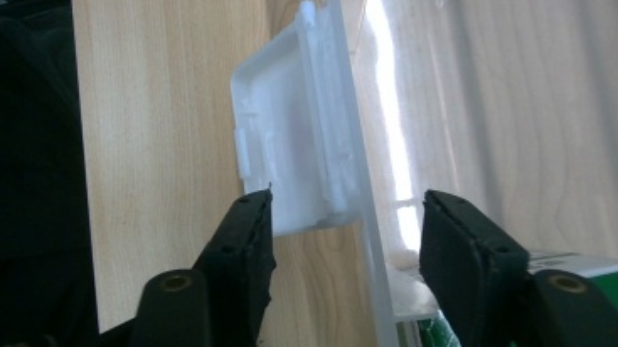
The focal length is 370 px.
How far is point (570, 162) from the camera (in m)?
0.20
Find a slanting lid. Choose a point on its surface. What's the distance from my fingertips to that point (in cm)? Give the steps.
Where the fingertips would meet: pixel (346, 223), depth ≈ 11.2 cm
Slanting lid: pixel (295, 144), depth ≈ 12.0 cm
Forward = object depth - fingertip depth = 12.0 - 11.2 = 0.8 cm
Right of the fingertips ≈ -1.6 cm
Down from the fingertips ≈ -2.5 cm
Distance = sqrt(forward^2 + right^2 + down^2) = sqrt(0.8^2 + (-1.6)^2 + (-2.5)^2) = 3.1 cm
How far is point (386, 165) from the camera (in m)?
0.20
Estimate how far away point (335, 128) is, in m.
0.10
